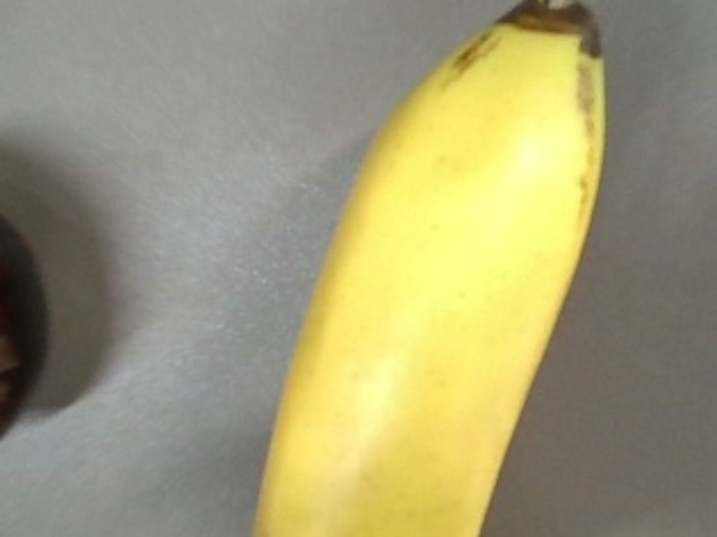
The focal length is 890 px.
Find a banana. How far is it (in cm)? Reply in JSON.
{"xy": [467, 219], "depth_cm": 12.0}
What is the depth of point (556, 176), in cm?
12.1
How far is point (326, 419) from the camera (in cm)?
12.7
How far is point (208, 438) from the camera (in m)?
0.195
